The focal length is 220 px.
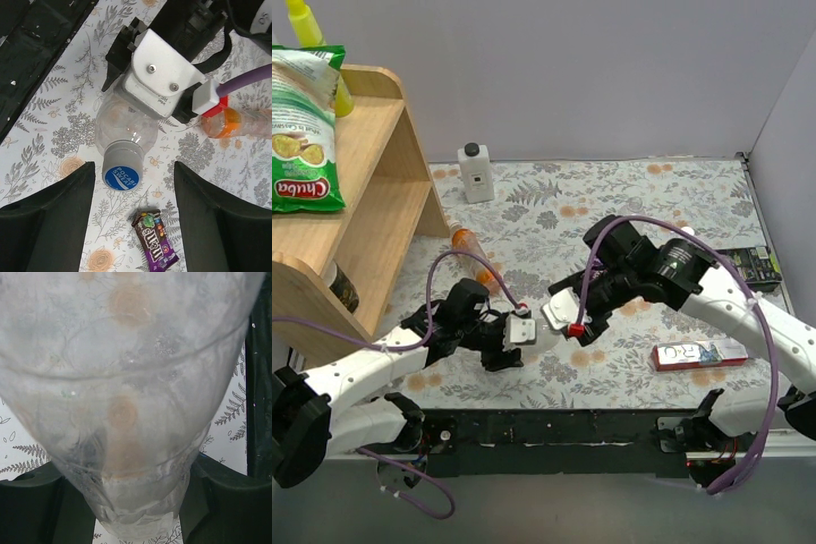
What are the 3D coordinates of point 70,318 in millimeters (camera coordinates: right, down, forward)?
(-58, -80, 199)

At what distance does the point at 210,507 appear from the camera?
0.069 m

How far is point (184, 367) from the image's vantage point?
18.1cm

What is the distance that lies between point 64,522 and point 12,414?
166 mm

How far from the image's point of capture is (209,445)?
0.201 metres

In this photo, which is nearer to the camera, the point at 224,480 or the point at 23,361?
the point at 224,480

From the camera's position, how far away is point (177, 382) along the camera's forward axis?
0.592 feet

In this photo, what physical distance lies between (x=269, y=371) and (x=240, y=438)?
0.228 feet

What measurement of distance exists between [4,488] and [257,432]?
211 mm

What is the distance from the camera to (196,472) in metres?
0.083

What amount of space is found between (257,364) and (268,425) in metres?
0.058

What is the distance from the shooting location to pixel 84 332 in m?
0.195

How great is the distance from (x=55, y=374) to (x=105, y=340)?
0.169 ft

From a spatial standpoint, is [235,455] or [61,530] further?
[235,455]

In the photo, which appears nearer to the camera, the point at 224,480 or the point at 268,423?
the point at 224,480

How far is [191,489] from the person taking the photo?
0.088 m

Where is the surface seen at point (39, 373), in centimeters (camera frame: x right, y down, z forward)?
(-8.4, -3.0, 19.5)

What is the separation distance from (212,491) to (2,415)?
21.3cm

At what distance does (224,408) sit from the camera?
203 mm

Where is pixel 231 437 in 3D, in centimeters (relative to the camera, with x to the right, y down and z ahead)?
(8.8, 2.7, 20.1)

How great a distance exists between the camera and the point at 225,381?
8.09 inches
